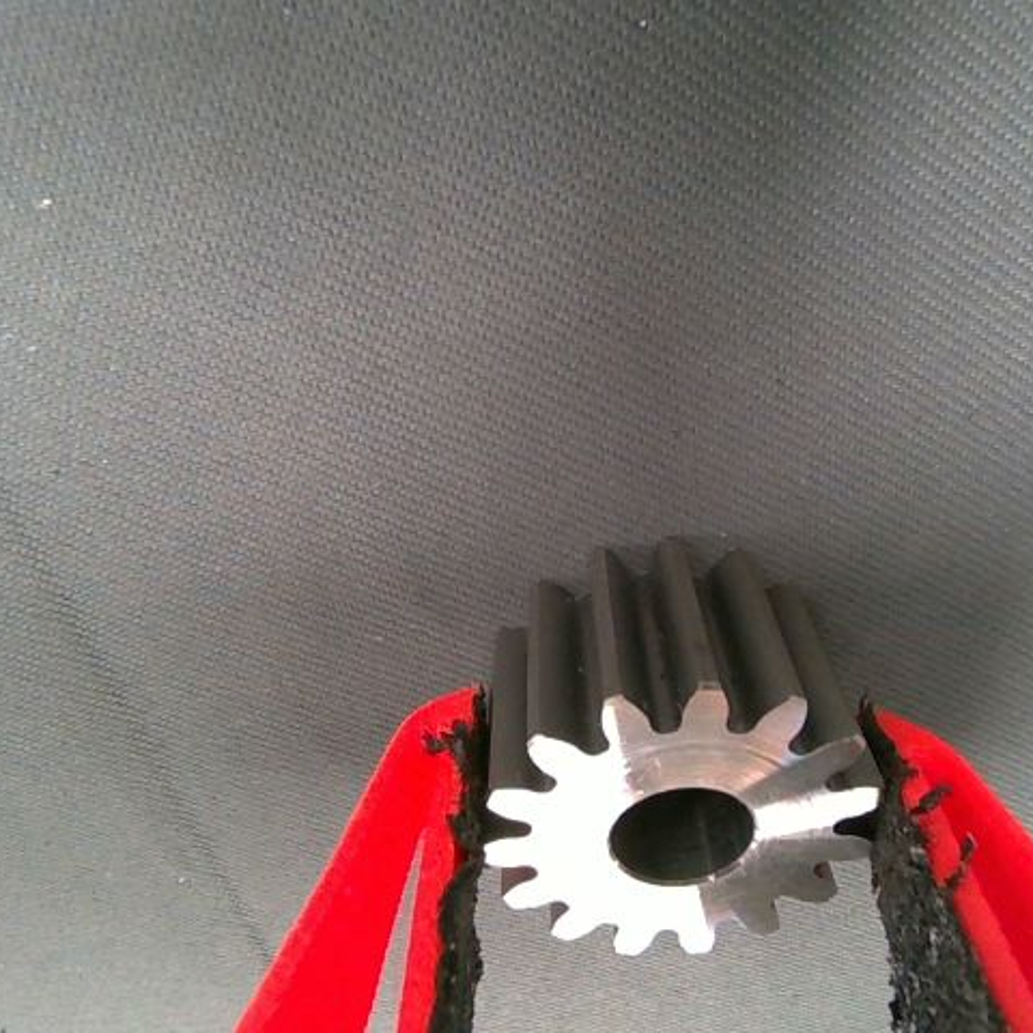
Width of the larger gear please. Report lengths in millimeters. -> Probably around 36 millimetres.
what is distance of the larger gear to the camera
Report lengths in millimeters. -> About 79 millimetres from the camera.
